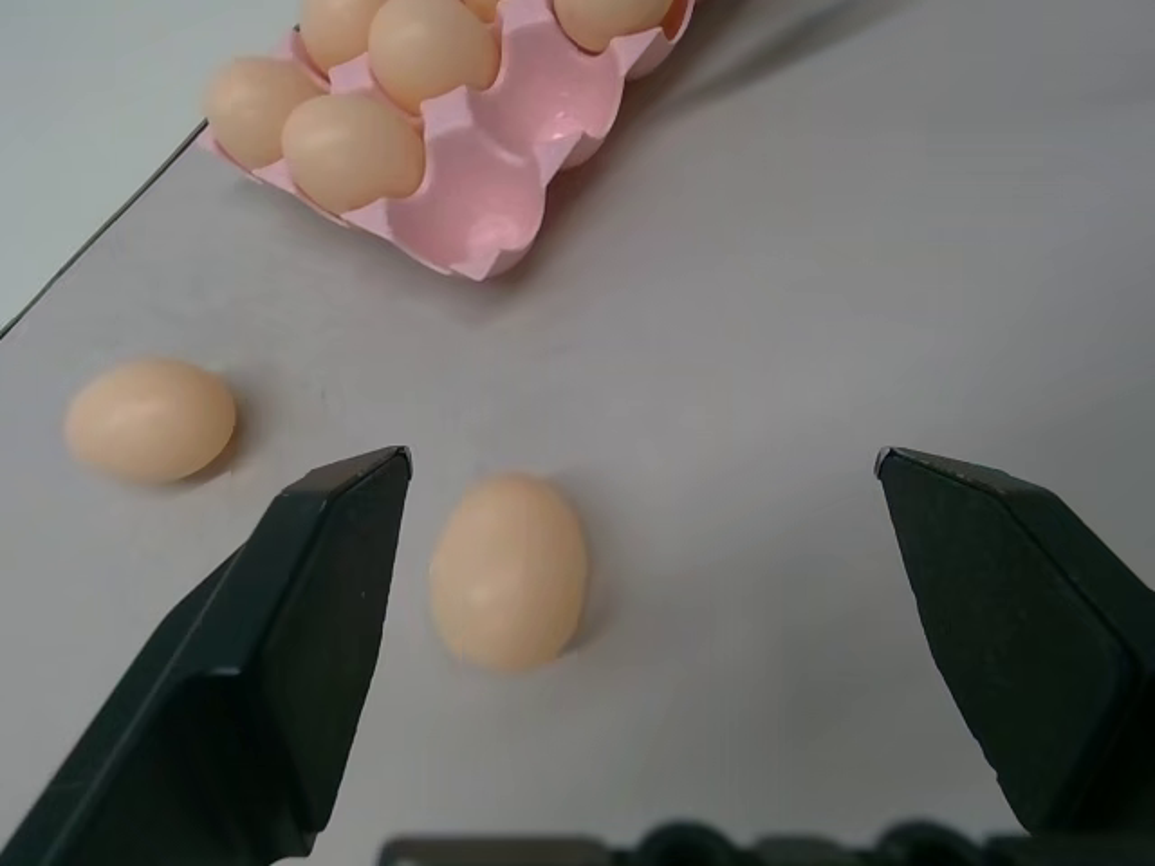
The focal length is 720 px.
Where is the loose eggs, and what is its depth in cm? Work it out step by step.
Pixel: (509, 571)
Edge pixels: (509, 475), (509, 672)
Size in the image = 672 - 475 = 197 px
Real size ≈ 4.5 cm
Distance from the camera = focal length × real size / size in the image = 720 × 4.5 / 197 = 16.4 cm
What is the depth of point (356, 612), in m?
0.078
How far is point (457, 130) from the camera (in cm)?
21.9
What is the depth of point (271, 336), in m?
0.240
